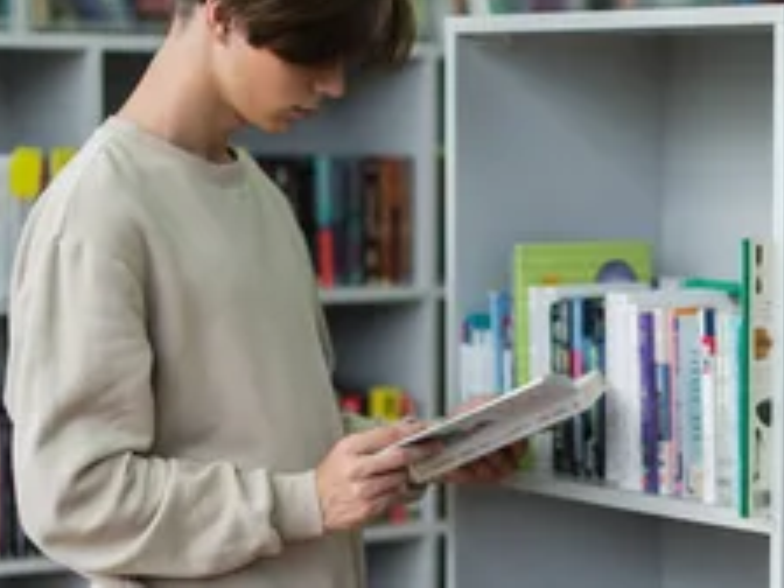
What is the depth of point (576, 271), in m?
3.162
